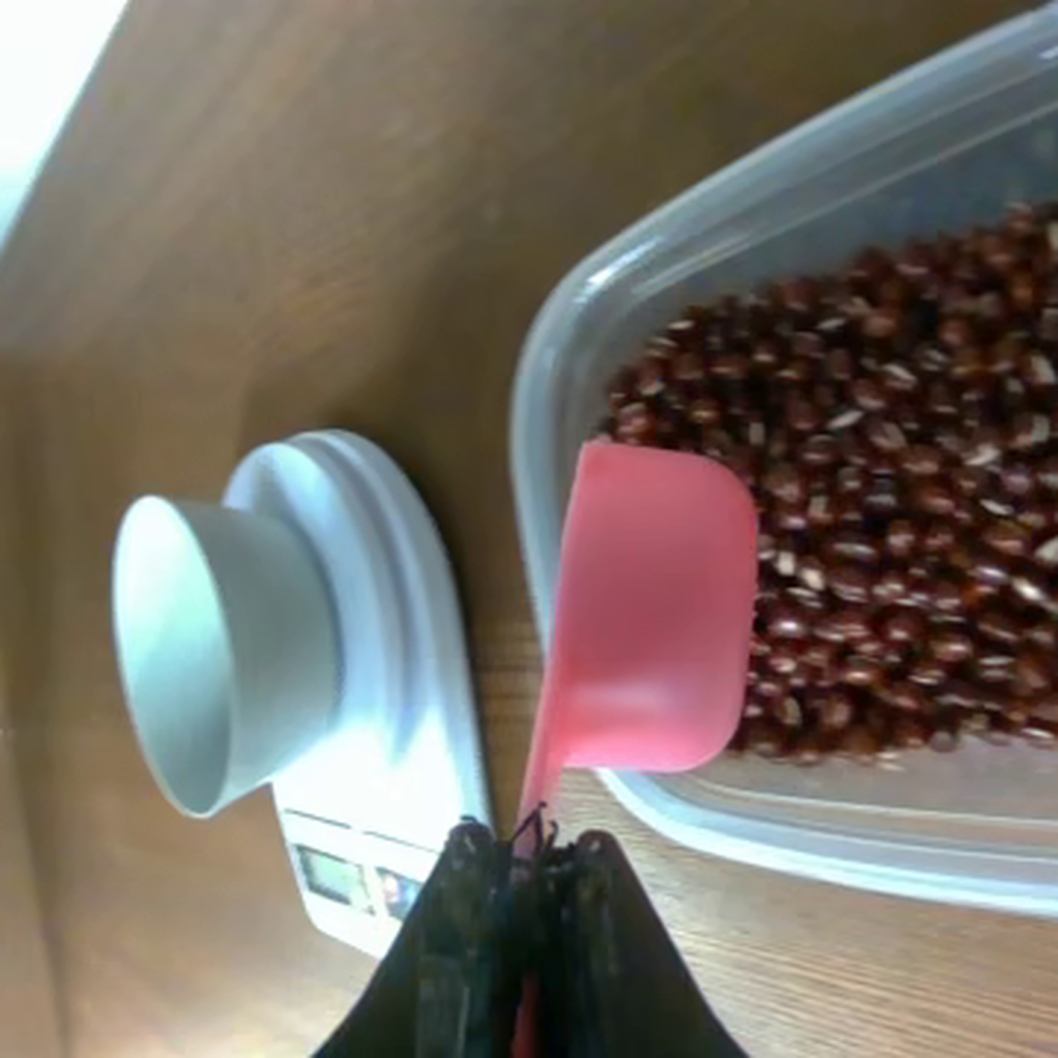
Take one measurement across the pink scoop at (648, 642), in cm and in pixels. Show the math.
Physical size ~ 3.8 cm
Opposite edges: (629, 767), (679, 454)
Size in pixels = sqrt((679 - 629)**2 + (767 - 454)**2) = 317 px
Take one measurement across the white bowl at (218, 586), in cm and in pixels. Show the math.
Physical size ~ 10.1 cm
Opposite edges: (206, 503), (247, 791)
Size in pixels = sqrt((247 - 206)**2 + (791 - 503)**2) = 291 px
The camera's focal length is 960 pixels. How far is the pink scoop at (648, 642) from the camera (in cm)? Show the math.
Distance from the camera = focal length * physical size / size in pixels = 960 * 3.8 / 317 = 11.5 cm
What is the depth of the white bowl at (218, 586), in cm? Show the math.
Distance from the camera = focal length * physical size / size in pixels = 960 * 10.1 / 291 = 33.3 cm
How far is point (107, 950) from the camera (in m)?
0.810
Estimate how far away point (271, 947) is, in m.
0.533
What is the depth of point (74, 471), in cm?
72.7
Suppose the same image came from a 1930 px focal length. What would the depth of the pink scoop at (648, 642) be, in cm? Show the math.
Distance from the camera = focal length * physical size / size in pixels = 1930 * 3.8 / 317 = 23.1 cm
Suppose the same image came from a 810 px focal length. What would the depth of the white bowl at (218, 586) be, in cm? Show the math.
Distance from the camera = focal length * physical size / size in pixels = 810 * 10.1 / 291 = 28.1 cm
